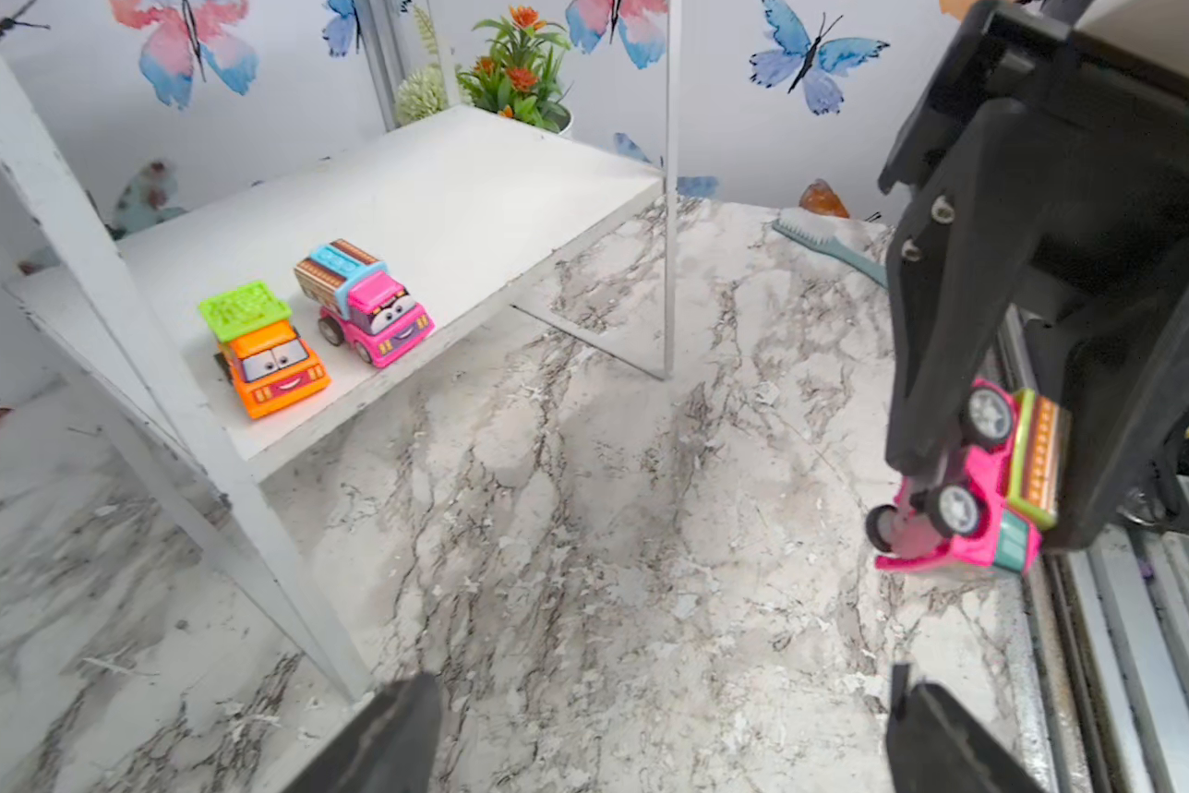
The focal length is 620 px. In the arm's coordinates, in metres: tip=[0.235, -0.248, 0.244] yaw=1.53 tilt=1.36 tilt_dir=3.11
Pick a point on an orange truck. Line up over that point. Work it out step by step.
Orange truck: at (264, 364)
Going straight down, the gripper lands: below the picture
Gap right in the picture ≈ -0.148 m
Gap up in the picture ≈ 0.134 m
Picture right, in the arm's axes = (cos(yaw), sin(yaw)) = (cos(1.53), sin(1.53)) = (0.041, 0.999)
Picture up, in the arm's axes = (-sin(yaw), cos(yaw)) = (-0.999, 0.041)
Move = gap right × picture right + gap up × picture up = -0.148 × (0.041, 0.999) + 0.134 × (-0.999, 0.041) = (-0.140, -0.142) m
New position = tip + move = (0.235, -0.248) + (-0.140, -0.142) = (0.095, -0.390) m
Distance to move = √((-0.140)² + (-0.142)²) = 0.199 m
Already lined up (within 0.02 m)? 0.199 ≥ 0.02, so no
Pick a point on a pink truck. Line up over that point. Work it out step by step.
Pink truck: at (363, 302)
Going straight down, the gripper lands: below the picture
Gap right in the picture ≈ -0.119 m
Gap up in the picture ≈ 0.161 m
Picture right, in the arm's axes = (cos(yaw), sin(yaw)) = (cos(1.53), sin(1.53)) = (0.041, 0.999)
Picture up, in the arm's axes = (-sin(yaw), cos(yaw)) = (-0.999, 0.041)
Move = gap right × picture right + gap up × picture up = -0.119 × (0.041, 0.999) + 0.161 × (-0.999, 0.041) = (-0.166, -0.112) m
New position = tip + move = (0.235, -0.248) + (-0.166, -0.112) = (0.069, -0.360) m
Distance to move = √((-0.166)² + (-0.112)²) = 0.200 m
Already lined up (within 0.02 m)? 0.200 ≥ 0.02, so no
